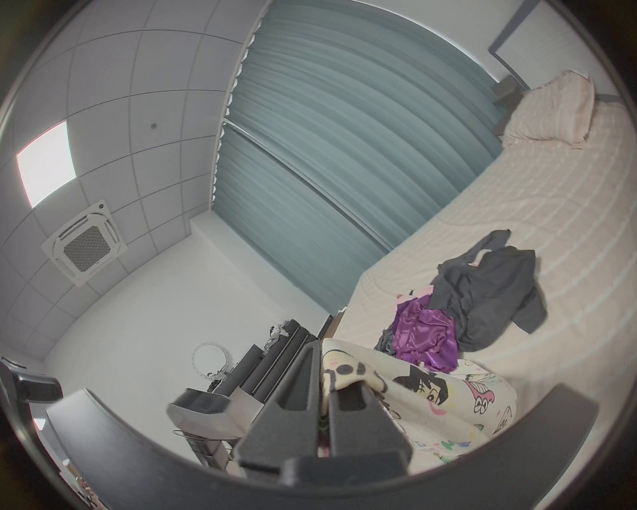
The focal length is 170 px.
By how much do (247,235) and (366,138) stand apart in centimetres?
222.5

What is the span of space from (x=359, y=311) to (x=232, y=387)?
1.861 m

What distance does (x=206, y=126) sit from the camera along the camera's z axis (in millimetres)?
1573

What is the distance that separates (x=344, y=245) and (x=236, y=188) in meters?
1.715

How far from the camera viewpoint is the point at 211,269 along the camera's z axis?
2.604 meters

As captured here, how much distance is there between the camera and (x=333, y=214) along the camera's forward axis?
5.841 feet

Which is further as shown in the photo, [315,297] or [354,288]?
[315,297]

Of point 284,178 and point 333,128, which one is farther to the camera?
point 284,178

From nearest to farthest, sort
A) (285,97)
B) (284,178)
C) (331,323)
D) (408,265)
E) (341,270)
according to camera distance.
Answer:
(408,265), (285,97), (284,178), (341,270), (331,323)

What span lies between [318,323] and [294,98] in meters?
2.895

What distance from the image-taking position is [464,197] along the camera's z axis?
2.617 ft

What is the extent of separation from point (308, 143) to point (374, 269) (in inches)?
51.87

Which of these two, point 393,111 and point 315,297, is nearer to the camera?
point 393,111

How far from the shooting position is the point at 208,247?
2588 millimetres

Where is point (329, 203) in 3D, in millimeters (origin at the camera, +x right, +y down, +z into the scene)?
(113, -537, 1729)

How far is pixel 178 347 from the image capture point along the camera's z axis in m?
1.762

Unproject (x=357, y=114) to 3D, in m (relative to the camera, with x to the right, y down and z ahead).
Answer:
(0.319, -1.158, 1.149)

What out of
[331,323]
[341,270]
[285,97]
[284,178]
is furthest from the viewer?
[331,323]

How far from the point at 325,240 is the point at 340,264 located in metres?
0.359

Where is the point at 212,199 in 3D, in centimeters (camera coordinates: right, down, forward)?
(-184.4, -97.9, 263.3)

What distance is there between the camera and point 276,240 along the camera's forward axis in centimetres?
242.1

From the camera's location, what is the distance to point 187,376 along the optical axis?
5.296ft

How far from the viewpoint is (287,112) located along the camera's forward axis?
136.9 centimetres
